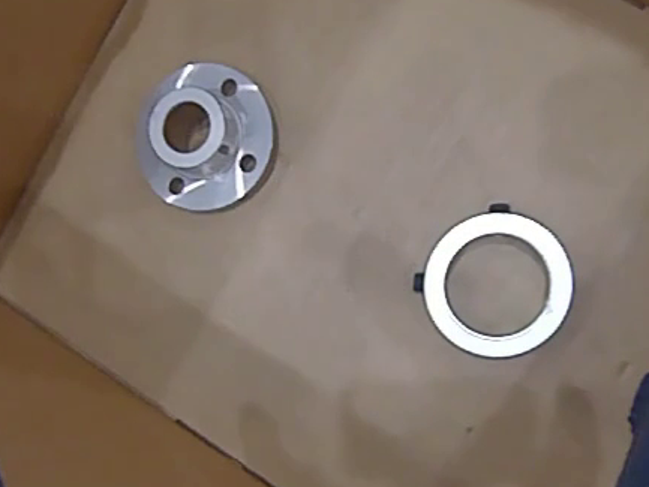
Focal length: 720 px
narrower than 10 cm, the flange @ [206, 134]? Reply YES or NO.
YES.

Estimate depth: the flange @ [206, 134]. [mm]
The depth is 276 mm.

